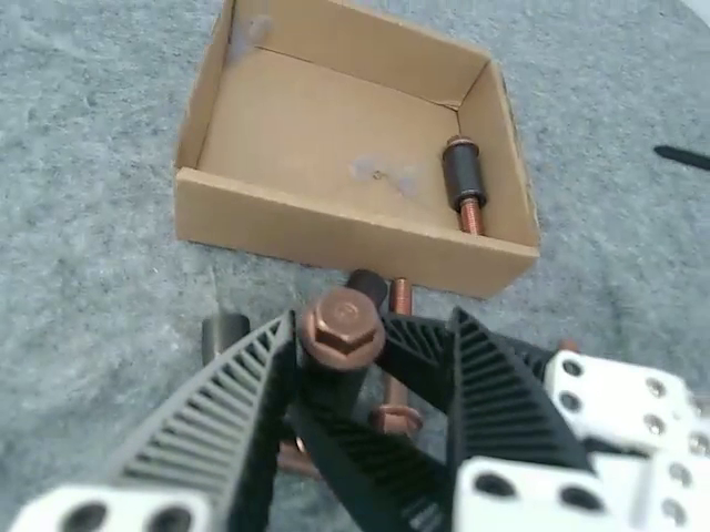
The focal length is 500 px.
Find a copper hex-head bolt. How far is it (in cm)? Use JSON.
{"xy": [341, 323], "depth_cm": 11.9}
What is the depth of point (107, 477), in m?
0.077
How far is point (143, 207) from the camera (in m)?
0.204
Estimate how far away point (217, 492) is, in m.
0.074
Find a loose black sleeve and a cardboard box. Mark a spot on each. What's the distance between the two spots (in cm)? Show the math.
Loose black sleeve: at (223, 331), depth ≈ 18.1 cm
Cardboard box: at (332, 234), depth ≈ 20.0 cm
Gap across the image ≈ 5.3 cm
Depth gap = 20.0 - 18.1 = 1.9 cm
Straight-line distance = sqrt(gap across the image^2 + depth gap^2) = sqrt(5.3^2 + 1.9^2) = 5.6 cm
